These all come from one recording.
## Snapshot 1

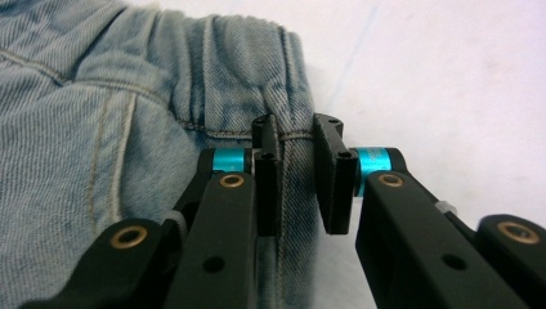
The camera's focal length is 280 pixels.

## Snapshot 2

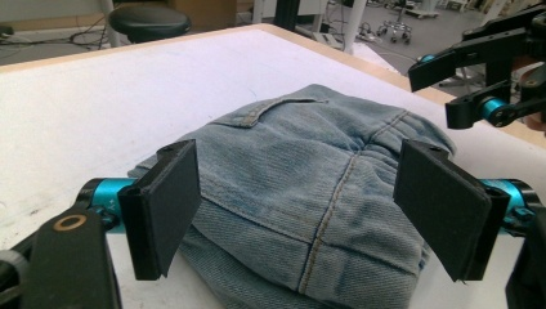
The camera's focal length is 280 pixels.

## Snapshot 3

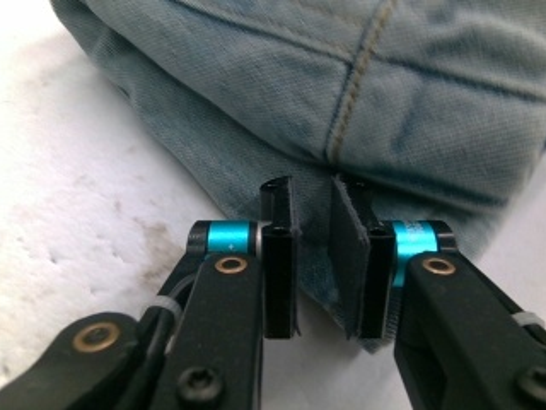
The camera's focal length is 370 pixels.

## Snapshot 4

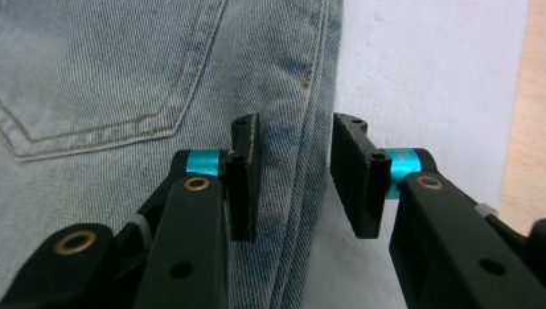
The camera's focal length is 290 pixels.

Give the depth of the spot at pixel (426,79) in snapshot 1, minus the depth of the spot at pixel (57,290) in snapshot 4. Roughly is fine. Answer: 9 cm
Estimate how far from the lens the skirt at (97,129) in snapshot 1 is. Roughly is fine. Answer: 12 cm
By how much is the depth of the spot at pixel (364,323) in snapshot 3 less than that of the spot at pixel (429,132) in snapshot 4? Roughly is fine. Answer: 3 cm
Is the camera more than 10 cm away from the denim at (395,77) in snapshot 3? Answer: Nope
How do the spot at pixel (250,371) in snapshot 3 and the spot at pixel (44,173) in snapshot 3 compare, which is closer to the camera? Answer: The spot at pixel (250,371) in snapshot 3
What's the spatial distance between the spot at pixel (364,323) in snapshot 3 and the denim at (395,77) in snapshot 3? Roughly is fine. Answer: 6 cm
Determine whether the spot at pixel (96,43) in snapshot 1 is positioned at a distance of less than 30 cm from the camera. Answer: Yep
